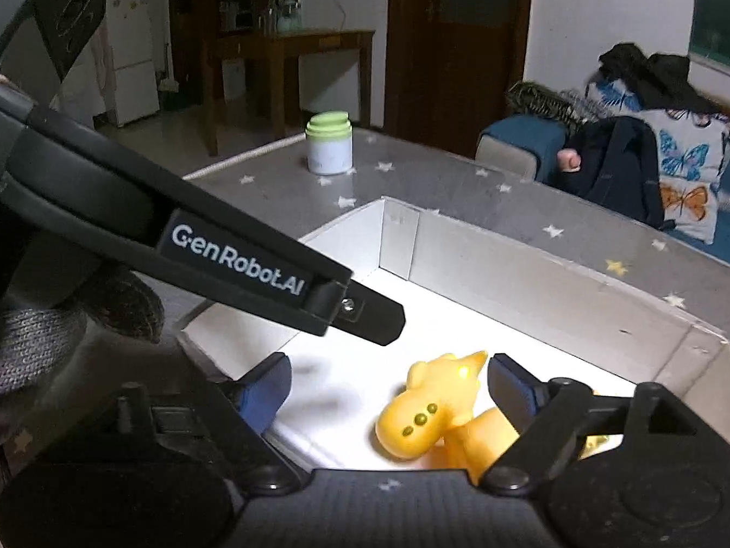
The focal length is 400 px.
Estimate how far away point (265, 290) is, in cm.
8.7
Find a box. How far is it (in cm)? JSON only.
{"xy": [471, 288], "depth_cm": 30.1}
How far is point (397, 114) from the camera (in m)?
2.417
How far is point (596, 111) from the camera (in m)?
1.283
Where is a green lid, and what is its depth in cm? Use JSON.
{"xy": [327, 126], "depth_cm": 50.4}
